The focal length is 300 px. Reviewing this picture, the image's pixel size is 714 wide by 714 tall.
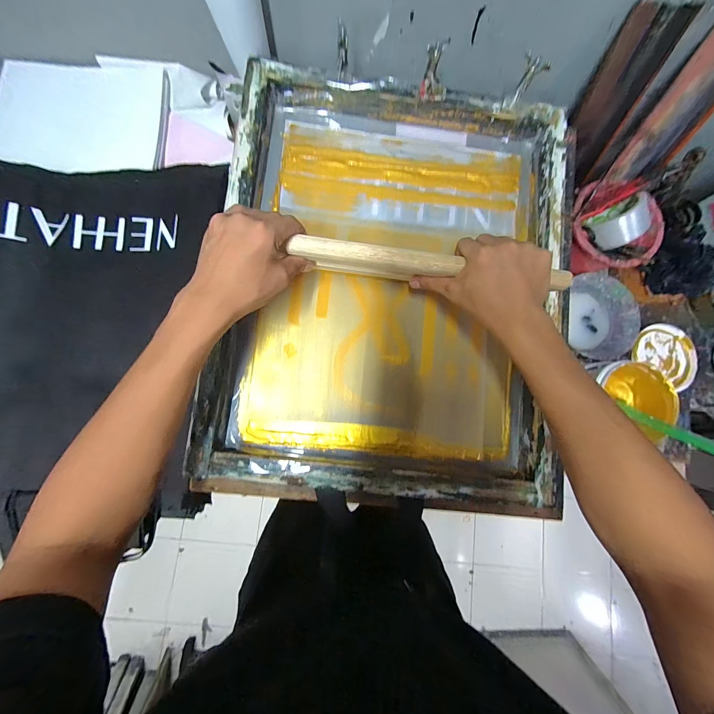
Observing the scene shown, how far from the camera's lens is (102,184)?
518mm

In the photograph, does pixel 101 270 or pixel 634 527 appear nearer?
pixel 634 527

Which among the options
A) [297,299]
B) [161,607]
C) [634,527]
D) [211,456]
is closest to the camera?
[634,527]

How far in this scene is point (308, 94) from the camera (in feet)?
1.397

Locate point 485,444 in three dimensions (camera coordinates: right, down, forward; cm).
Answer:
(17.8, 12.2, 42.0)

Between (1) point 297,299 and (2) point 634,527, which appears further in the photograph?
(1) point 297,299

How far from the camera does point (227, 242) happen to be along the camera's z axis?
0.269 m

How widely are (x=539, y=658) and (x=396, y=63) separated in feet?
6.301

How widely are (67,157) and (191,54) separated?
1.460 ft

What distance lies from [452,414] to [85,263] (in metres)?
0.644

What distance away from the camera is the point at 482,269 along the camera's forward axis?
30.6 cm

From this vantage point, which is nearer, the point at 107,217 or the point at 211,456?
the point at 211,456

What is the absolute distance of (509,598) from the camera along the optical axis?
125.8cm

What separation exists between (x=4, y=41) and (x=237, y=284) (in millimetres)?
851

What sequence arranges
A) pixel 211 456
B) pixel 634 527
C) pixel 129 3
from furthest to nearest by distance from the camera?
pixel 129 3
pixel 211 456
pixel 634 527

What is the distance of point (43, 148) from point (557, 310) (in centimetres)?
97.8

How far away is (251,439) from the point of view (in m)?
0.397

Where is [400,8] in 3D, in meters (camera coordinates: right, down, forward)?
(0.063, -0.514, 0.447)

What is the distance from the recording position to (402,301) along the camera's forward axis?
0.434 metres

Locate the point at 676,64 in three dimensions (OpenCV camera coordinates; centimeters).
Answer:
(48.9, -44.8, 46.4)

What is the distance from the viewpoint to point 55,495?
9.20 inches

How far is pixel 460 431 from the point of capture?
0.422 meters

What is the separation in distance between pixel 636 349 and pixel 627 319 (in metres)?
0.088
